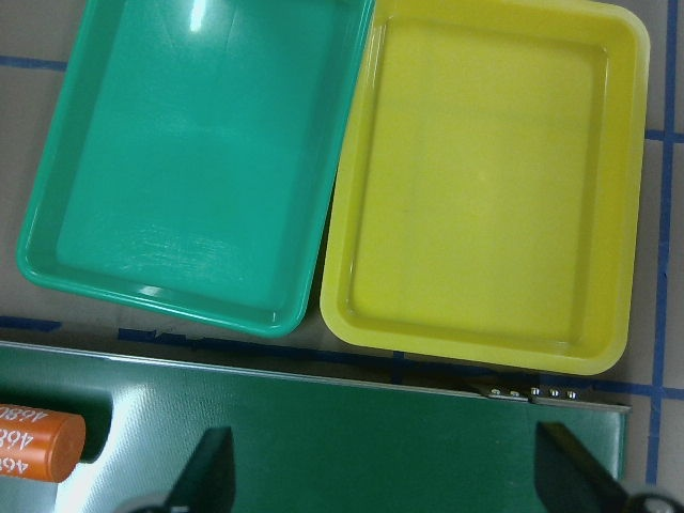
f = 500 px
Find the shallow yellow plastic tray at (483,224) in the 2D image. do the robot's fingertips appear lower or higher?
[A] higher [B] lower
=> B
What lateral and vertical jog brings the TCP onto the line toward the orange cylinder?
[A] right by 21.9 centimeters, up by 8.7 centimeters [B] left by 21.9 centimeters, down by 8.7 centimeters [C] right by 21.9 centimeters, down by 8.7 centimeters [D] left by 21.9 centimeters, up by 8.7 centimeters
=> B
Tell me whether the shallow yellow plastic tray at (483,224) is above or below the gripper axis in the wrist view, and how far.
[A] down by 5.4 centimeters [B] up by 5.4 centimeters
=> B
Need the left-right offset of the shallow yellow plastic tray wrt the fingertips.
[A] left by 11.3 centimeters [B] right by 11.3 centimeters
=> B
